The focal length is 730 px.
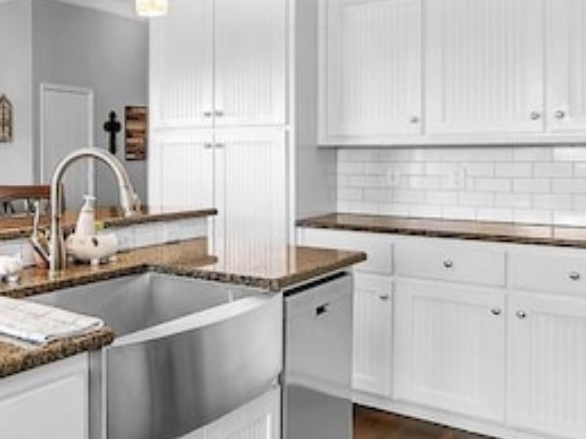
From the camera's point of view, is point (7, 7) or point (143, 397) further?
point (7, 7)

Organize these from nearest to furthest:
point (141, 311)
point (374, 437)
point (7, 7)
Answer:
point (141, 311)
point (374, 437)
point (7, 7)

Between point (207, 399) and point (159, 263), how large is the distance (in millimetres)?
769

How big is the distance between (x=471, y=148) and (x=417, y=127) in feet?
1.11

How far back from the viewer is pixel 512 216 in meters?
4.09

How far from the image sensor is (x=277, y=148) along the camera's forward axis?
13.6ft

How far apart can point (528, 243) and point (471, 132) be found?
79 cm

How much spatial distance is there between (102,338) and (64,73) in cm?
626

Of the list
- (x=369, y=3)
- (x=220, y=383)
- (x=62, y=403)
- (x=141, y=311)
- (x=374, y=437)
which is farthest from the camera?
(x=369, y=3)

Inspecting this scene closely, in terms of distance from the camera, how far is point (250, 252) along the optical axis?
269 cm

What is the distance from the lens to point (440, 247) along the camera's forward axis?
3598 mm

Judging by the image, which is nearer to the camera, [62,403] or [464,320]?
[62,403]

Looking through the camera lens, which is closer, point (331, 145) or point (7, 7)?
point (331, 145)

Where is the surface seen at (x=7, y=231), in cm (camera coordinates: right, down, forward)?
(-87, 4, 211)

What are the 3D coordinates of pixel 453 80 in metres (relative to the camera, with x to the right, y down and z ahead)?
(0.79, -0.70, 3.94)

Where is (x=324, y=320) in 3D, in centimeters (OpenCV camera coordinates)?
(9, 33, 241)

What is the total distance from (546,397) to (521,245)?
67 cm

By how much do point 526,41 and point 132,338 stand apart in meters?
2.87

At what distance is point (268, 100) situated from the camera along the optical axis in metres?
4.17

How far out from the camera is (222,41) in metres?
4.29

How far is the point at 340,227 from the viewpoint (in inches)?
151

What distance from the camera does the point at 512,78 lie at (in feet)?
12.4

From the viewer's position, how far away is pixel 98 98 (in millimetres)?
7518
